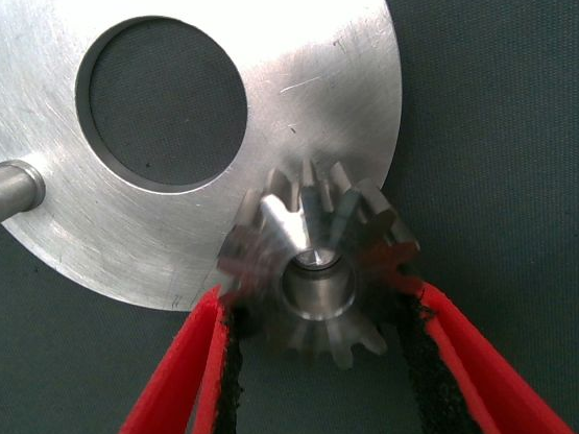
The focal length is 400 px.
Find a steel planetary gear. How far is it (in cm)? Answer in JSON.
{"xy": [304, 286], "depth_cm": 8.6}
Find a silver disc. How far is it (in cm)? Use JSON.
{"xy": [294, 9], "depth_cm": 10.3}
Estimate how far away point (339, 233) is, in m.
0.077
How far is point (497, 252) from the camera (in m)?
0.129
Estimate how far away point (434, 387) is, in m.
0.071
